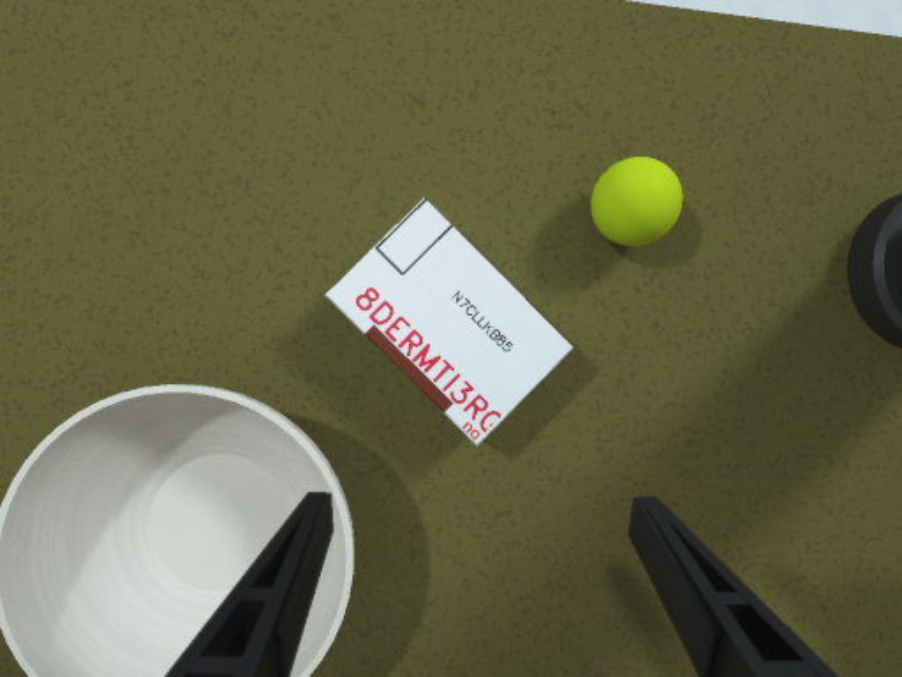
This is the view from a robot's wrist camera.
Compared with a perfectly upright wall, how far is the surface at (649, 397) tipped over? ~90 degrees.
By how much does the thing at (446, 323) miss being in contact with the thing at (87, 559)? ~5.0 cm.
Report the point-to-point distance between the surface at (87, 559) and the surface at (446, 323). ~20.4 cm.
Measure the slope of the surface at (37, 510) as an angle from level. ~69 degrees.
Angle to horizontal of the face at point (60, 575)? ~55 degrees.
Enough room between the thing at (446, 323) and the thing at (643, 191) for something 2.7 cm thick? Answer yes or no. Yes.
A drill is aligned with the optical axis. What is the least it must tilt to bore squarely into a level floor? ~3 degrees.
